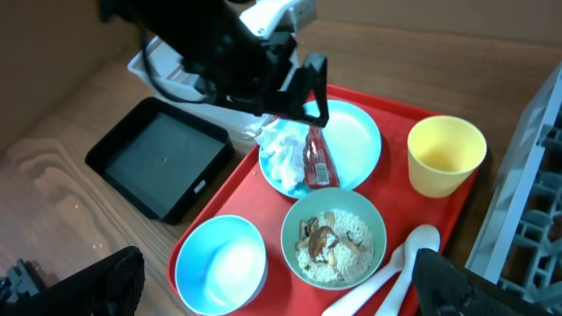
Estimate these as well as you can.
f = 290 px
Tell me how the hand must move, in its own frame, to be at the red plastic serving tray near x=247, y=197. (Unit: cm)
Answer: Using the gripper's own axes, the move from the fingertips to the red plastic serving tray near x=247, y=197 is 5 centimetres to the left, 17 centimetres down and 30 centimetres forward.
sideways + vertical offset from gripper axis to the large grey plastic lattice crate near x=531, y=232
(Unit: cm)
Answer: You'd move 28 centimetres to the right and 13 centimetres down.
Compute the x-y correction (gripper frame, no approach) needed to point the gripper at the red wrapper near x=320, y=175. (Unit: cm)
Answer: To center the red wrapper near x=320, y=175 on the tool axis, the gripper moves 6 centimetres to the right and 11 centimetres down.
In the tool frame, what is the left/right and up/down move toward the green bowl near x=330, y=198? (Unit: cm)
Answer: Aligning the claw with the green bowl near x=330, y=198 in the gripper frame takes 7 centimetres to the right and 13 centimetres down.
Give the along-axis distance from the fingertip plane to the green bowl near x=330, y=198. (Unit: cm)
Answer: Around 24 centimetres forward.
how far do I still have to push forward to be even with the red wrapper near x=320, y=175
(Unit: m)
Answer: Still 0.28 metres.
